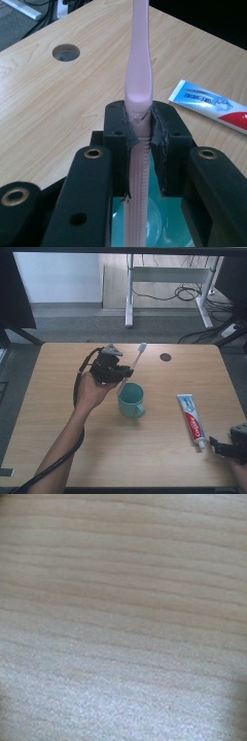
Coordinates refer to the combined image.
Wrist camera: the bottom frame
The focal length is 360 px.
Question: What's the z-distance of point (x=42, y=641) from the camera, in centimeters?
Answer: 11.3

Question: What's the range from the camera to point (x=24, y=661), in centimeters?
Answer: 11.0

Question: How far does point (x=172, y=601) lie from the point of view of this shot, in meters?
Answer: 0.125

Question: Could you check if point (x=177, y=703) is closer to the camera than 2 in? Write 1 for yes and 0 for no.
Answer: 0

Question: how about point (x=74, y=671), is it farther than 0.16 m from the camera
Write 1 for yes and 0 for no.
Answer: 0

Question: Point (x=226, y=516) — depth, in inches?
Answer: 5.8

